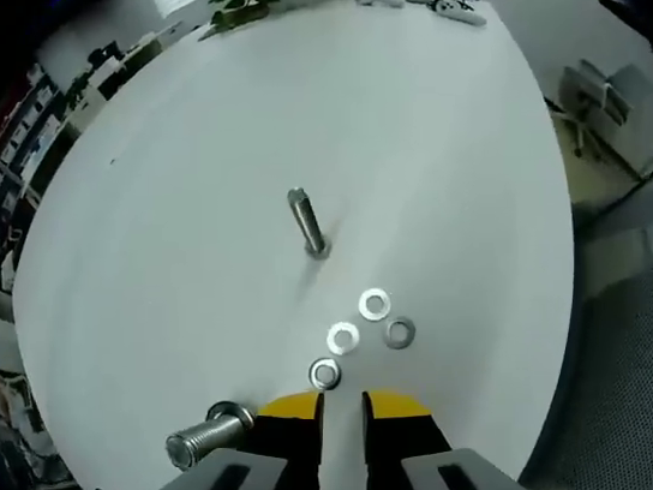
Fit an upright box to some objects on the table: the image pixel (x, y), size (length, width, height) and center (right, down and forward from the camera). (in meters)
1. silver metal bolt: [317, 246], [0.012, 0.011, 0.062], [-0.010, -0.009, 0.142] m

